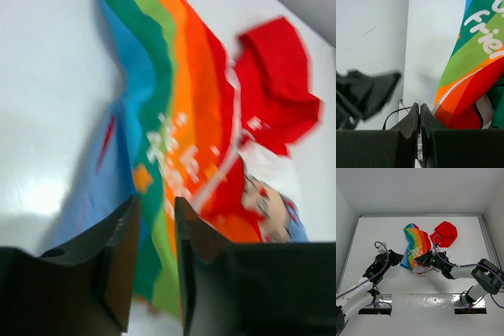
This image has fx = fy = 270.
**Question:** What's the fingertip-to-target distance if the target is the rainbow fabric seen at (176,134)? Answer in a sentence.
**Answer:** The distance separating the rainbow fabric seen at (176,134) from the fingertips is 19.1cm.

